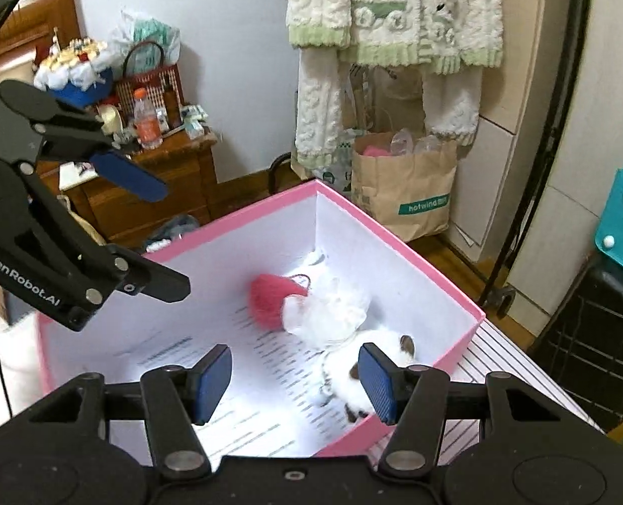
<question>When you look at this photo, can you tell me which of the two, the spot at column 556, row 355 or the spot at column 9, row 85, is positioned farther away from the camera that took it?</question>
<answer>The spot at column 556, row 355</answer>
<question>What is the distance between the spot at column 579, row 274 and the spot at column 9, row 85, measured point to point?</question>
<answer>0.969 m</answer>
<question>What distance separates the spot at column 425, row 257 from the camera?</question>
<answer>1.355 m</answer>
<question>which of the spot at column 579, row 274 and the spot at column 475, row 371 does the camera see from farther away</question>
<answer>The spot at column 579, row 274</answer>
